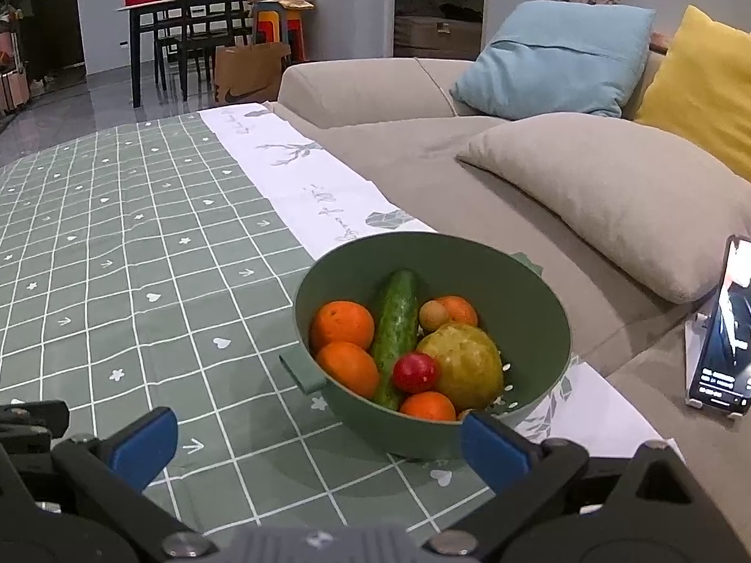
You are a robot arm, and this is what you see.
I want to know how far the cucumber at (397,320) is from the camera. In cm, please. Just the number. 33.4
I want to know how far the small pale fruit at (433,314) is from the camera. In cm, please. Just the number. 34.3
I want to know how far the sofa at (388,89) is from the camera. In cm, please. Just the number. 97.6
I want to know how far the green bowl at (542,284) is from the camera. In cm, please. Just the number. 32.2
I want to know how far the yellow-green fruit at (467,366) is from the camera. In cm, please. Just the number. 29.2
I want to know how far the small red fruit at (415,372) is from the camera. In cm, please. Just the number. 28.8
